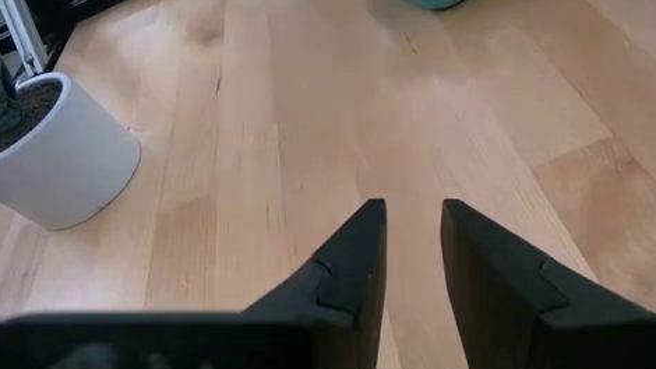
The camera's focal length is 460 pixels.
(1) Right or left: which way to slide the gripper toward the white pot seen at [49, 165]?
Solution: left
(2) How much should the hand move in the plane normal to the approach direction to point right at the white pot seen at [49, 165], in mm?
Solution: left by 226 / down by 59
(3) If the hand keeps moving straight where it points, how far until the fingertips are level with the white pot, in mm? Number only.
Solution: 180
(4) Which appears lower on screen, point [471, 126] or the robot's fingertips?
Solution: the robot's fingertips
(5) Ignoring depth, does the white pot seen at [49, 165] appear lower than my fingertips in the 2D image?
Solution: no
